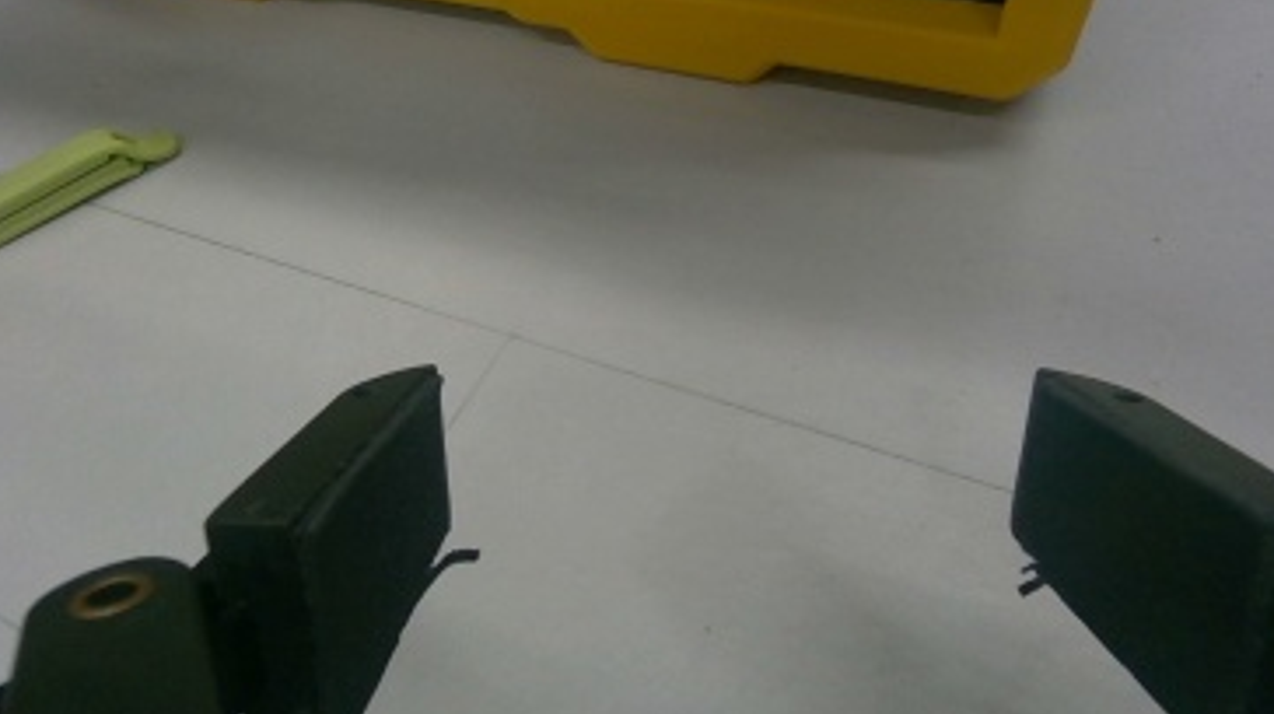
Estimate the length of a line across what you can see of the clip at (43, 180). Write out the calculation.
True size ~ 1.7 cm
Opposite edges: (32, 157), (60, 213)
Size in the image = sqrt((60 - 32)**2 + (213 - 157)**2) = 63 px
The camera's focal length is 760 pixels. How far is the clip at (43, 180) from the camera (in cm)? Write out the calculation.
Depth = focal length * true size / size in the image = 760 * 1.7 / 63 = 20.5 cm
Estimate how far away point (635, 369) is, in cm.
15.9
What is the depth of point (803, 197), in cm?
18.5
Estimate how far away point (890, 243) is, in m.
0.17
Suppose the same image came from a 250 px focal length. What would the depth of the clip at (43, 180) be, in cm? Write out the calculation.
Depth = focal length * true size / size in the image = 250 * 1.7 / 63 = 6.7 cm
